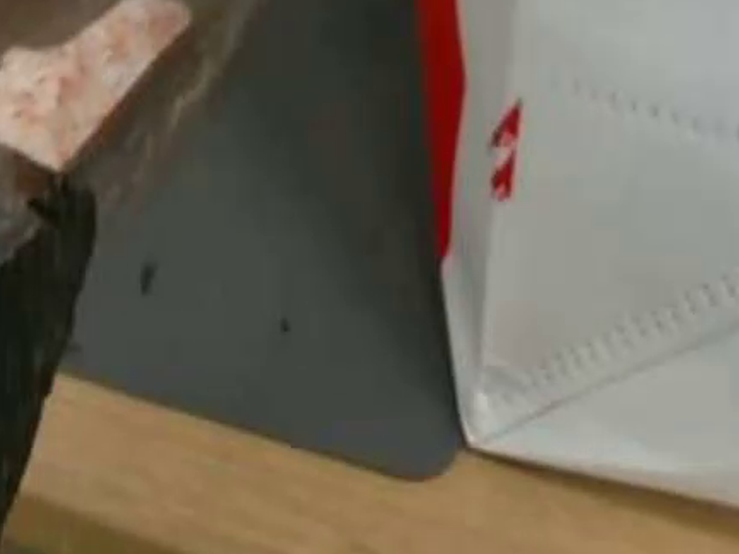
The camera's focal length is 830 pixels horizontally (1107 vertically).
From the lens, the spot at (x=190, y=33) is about 16.0 in away.
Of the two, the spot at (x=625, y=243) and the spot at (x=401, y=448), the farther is the spot at (x=401, y=448).
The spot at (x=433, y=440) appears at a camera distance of 10.5 in.
